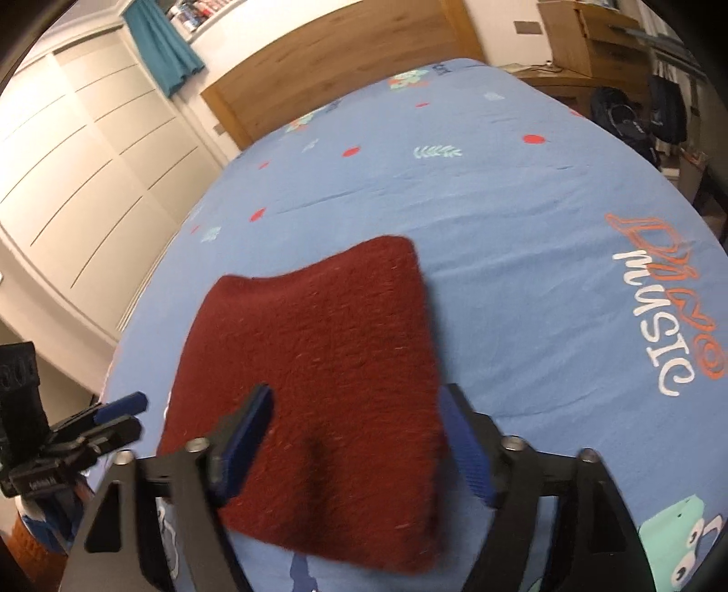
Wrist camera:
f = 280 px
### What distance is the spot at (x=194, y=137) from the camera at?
About 140.7 centimetres

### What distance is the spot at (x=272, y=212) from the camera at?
About 50.8 centimetres

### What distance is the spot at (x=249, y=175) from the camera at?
About 83.3 centimetres

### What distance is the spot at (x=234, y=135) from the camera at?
About 137.2 centimetres

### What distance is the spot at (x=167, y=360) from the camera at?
About 36.6 centimetres

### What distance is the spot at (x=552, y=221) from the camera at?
About 23.0 centimetres

